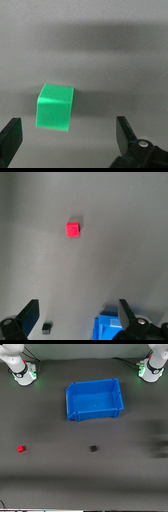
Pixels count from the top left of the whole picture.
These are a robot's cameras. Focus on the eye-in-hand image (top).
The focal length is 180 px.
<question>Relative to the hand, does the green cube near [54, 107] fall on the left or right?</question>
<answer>Left.</answer>
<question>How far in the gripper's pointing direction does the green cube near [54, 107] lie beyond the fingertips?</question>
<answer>0.015 meters.</answer>
